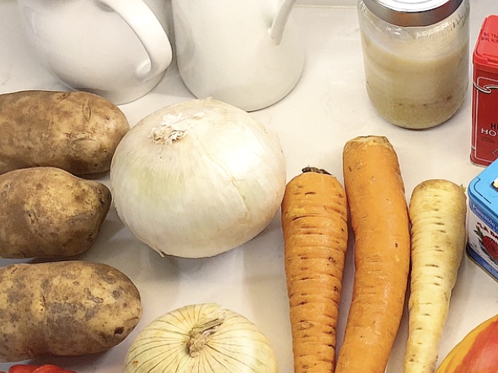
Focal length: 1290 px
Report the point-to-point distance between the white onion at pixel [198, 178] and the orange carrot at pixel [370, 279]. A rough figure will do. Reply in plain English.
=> distance from the white onion at pixel [198, 178] to the orange carrot at pixel [370, 279] is roughly 133 mm
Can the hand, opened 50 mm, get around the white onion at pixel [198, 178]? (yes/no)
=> no
